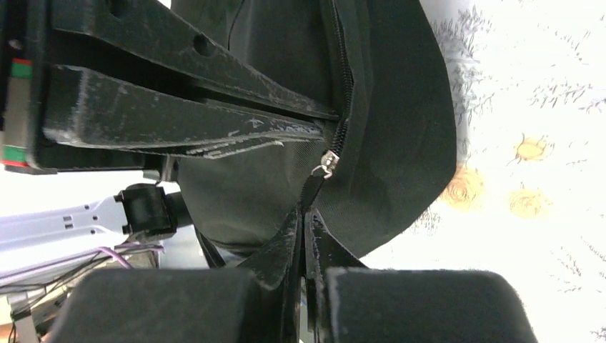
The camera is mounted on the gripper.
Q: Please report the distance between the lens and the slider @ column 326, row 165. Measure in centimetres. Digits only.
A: 15.1
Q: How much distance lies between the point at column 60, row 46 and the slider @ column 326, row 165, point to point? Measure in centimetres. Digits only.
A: 10.8
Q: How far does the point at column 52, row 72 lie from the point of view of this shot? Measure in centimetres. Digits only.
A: 8.7
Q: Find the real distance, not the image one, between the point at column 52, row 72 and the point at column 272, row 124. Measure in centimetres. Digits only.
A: 7.9
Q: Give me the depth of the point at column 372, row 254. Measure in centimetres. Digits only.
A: 30.2
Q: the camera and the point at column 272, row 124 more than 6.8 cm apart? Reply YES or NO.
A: YES
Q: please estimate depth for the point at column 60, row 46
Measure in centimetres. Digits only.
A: 8.8
